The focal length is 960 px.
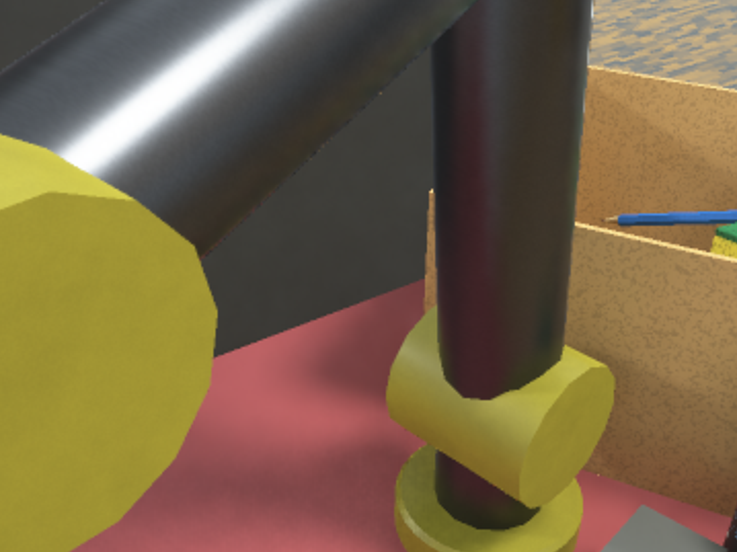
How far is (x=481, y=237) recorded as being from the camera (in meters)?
0.55

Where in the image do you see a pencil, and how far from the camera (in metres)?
(688, 218), 0.816 metres

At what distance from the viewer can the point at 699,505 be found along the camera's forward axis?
753 millimetres

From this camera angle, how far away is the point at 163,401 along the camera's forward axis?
26.5cm

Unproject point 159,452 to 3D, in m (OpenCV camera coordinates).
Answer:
(-0.060, 0.051, 0.272)

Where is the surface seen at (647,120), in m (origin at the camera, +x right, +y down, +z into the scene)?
(0.263, -0.146, 0.934)

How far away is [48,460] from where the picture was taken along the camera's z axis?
0.796 ft

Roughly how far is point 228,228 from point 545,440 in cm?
36.1

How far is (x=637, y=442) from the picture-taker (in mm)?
750

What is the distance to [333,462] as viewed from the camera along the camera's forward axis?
2.604 feet

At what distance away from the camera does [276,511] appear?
2.448 feet

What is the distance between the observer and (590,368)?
0.62 metres
